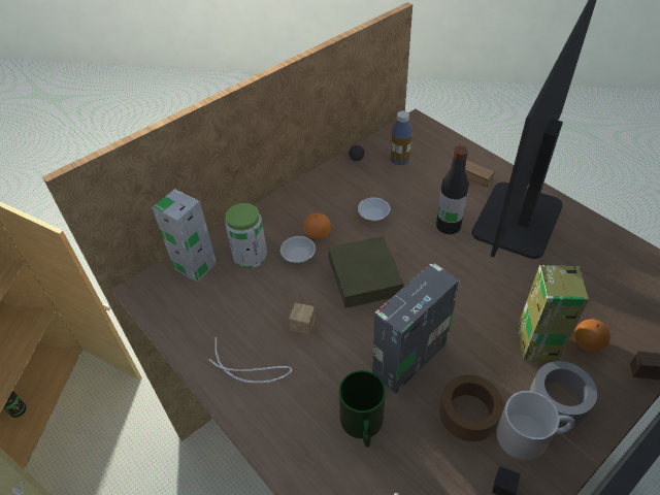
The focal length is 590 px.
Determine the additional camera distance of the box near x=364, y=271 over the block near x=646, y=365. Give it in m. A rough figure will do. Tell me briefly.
0.2 m more distance.
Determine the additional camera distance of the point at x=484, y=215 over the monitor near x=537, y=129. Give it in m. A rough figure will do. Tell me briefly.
0.4 m more distance.
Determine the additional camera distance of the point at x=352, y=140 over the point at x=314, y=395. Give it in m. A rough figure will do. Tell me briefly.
0.6 m more distance.
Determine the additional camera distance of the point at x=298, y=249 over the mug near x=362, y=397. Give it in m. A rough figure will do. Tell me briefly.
0.3 m more distance.
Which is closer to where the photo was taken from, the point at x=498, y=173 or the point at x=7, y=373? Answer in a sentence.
The closer one is the point at x=498, y=173.
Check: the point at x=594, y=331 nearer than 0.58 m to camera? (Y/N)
N
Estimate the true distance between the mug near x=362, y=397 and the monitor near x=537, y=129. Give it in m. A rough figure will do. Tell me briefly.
About 0.6 m apart.
